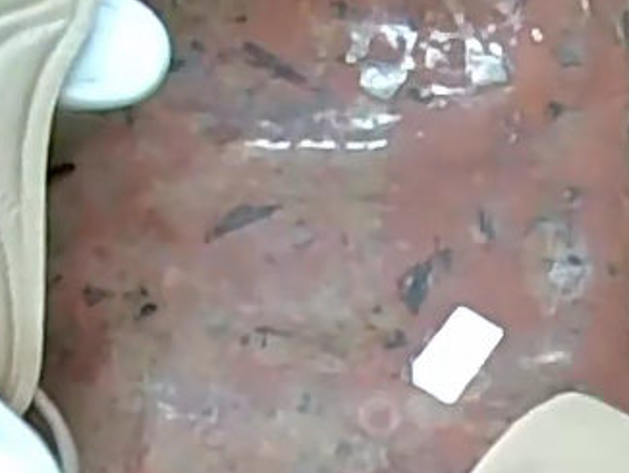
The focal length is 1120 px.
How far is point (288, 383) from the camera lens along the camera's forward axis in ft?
1.375

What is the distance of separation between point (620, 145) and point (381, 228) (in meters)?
0.121

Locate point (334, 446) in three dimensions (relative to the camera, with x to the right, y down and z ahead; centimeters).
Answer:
(0.7, 7.6, 40.4)

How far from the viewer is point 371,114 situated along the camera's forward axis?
503 millimetres

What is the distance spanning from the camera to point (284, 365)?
1.391ft

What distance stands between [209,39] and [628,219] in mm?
203

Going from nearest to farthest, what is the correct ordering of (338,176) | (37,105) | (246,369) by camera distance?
(37,105)
(246,369)
(338,176)

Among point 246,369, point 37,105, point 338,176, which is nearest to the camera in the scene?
point 37,105

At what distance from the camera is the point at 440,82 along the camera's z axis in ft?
1.693

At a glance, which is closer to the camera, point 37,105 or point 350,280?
point 37,105

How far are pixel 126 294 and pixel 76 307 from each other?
0.020 metres

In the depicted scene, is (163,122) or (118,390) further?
(163,122)

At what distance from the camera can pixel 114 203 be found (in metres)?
0.462

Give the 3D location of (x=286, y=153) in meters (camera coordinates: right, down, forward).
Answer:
(-0.012, -0.036, 0.485)

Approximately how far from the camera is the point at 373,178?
18.90 inches

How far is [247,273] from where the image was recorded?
0.445 meters

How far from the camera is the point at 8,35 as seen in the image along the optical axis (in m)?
0.381

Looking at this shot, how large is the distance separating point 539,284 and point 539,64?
122 millimetres

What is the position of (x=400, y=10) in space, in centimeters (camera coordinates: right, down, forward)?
(4.1, -10.8, 54.6)

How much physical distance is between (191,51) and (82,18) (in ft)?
0.389

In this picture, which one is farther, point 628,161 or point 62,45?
point 628,161

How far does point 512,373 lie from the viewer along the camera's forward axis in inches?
16.84
